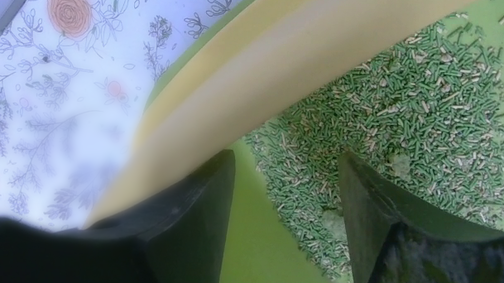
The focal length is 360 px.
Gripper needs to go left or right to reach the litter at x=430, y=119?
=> right
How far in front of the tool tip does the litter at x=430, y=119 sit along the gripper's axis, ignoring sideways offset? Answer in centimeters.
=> 5.9
